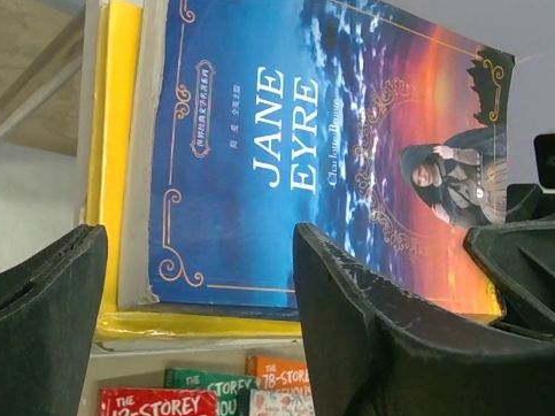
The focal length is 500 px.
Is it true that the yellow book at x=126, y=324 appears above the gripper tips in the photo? No.
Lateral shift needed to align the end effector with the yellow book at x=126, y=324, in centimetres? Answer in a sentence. In the left-right direction, the yellow book at x=126, y=324 is displaced from the claw by 2.8 cm left.
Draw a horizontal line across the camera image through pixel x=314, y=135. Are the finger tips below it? Yes.
